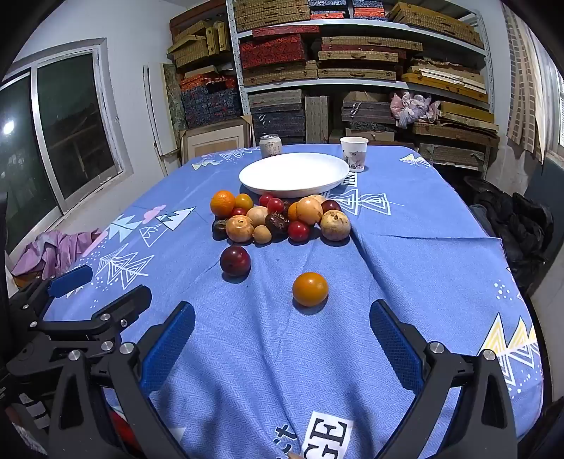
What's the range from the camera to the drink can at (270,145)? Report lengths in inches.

~23.3 inches

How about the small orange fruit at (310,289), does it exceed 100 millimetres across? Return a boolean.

false

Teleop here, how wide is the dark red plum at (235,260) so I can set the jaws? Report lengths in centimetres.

~4.2 centimetres

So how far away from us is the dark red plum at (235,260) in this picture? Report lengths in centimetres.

~27.7 centimetres

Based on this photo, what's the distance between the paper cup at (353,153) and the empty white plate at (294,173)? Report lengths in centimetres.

~16.1 centimetres

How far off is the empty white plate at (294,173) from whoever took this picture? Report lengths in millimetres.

~535 millimetres

